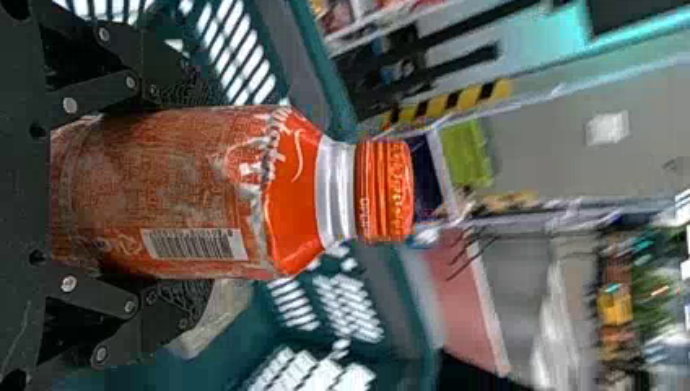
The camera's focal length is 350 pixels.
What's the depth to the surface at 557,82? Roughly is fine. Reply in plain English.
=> The z-distance from the camera to the surface at 557,82 is 1.70 m.
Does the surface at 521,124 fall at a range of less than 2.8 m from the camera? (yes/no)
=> yes
